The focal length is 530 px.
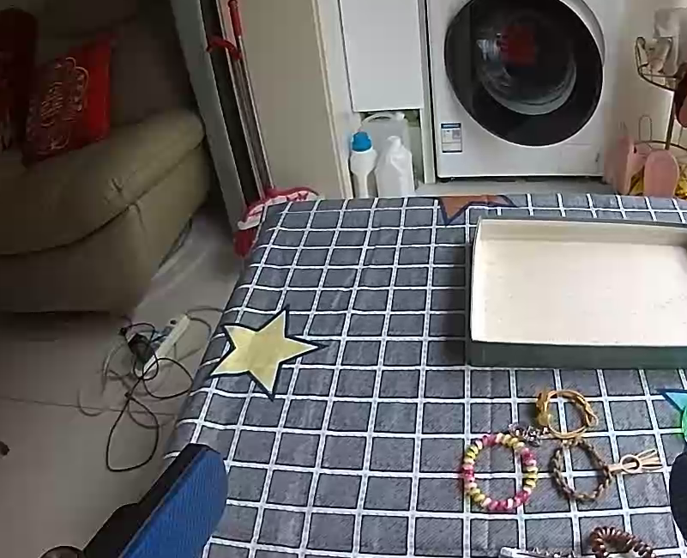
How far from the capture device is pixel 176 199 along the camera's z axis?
1.44 meters

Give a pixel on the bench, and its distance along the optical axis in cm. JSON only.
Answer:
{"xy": [301, 482], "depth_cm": 43.5}

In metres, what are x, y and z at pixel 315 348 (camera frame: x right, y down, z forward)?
(-0.030, 0.072, 0.554)

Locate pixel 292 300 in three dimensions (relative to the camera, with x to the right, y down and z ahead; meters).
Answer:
(-0.060, 0.024, 0.619)

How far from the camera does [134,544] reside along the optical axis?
0.08m

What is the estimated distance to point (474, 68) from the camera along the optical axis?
4.811ft

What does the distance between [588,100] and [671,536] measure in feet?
4.15

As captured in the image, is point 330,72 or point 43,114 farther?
point 43,114

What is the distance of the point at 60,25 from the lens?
164.2 cm

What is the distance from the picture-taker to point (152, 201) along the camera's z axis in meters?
1.29

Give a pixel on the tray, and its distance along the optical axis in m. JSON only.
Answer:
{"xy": [611, 353], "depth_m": 0.443}

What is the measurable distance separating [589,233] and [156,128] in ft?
3.84

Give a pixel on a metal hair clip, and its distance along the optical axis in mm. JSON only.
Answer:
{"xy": [536, 557], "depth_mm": 335}

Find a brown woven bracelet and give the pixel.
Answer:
[581,472]

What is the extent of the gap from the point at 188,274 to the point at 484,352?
133.2cm

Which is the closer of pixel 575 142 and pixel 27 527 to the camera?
pixel 27 527

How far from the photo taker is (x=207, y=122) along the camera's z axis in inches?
58.15

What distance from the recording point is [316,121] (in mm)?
1402

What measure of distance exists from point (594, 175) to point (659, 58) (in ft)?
1.67

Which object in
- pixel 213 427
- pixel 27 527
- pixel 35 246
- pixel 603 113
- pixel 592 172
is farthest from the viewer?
pixel 592 172

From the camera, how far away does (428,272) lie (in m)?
0.61
